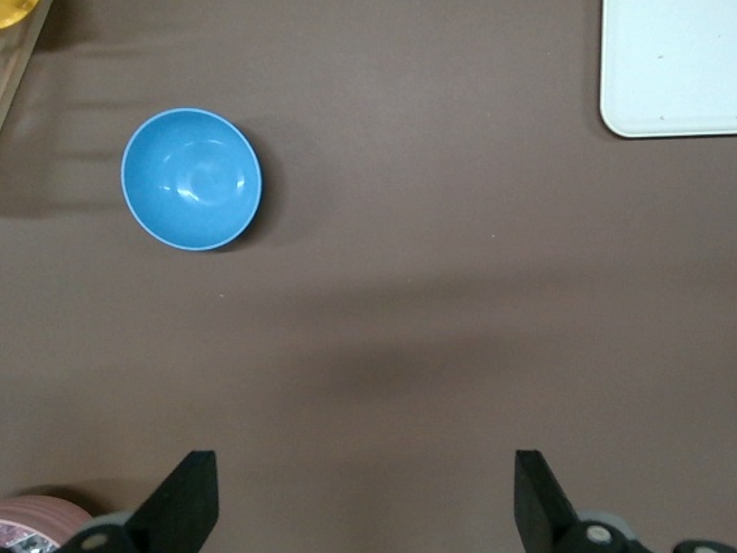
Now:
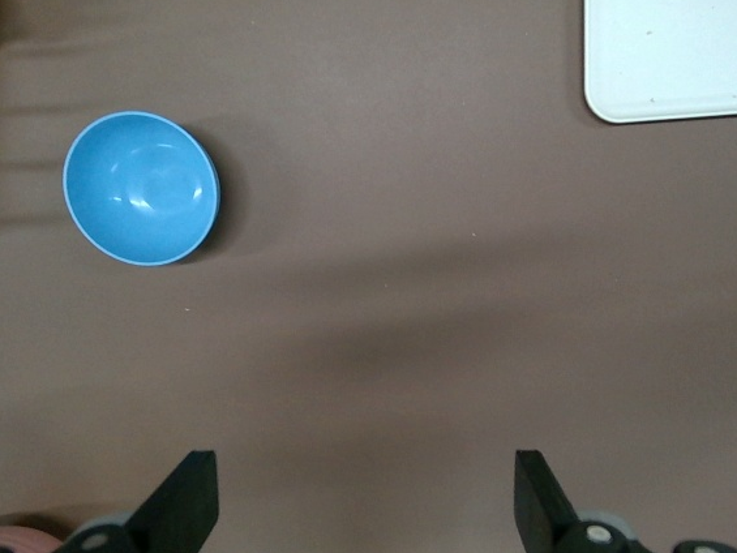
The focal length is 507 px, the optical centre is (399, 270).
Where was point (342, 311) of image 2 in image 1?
[367, 302]
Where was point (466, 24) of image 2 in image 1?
[494, 42]
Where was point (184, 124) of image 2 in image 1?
[234, 122]
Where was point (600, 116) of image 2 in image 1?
[614, 131]
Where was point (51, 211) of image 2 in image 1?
[103, 198]
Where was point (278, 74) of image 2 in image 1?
[320, 81]
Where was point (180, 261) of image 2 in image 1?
[220, 249]
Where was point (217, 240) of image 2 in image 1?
[255, 231]
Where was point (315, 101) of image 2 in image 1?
[352, 106]
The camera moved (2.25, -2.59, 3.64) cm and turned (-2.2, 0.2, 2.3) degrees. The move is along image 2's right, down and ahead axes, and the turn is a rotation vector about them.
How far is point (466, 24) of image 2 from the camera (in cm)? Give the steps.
Match in image 1: (494, 42)
Lens distortion: small
Corrected for the turn = (494, 42) rotated by (2.2, -0.2, -2.3) degrees = (484, 15)
Disparity in x = 484 - 466 = 18 px
Pixels from centre = 484 - 399 = 85 px
Depth = (focal length · move right - pixels from centre · move ahead) / disparity = (507 · 2.25 - 85 · 3.64) / 18 = (1140.75 - 309.4) / 18 = 831.35 / 18 = 46.2 cm
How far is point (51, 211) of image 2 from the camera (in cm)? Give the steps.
Match in image 1: (103, 198)
Lens distortion: small
Corrected for the turn = (103, 198) rotated by (2.2, -0.2, -2.3) degrees = (96, 190)
Disparity in x = 96 - 51 = 45 px
Pixels from centre = 96 - 399 = -303 px
Depth = (focal length · move right - pixels from centre · move ahead) / disparity = (507 · 2.25 - (-303) · 3.64) / 45 = (1140.75 - (-1102.92)) / 45 = 2243.67 / 45 = 49.9 cm
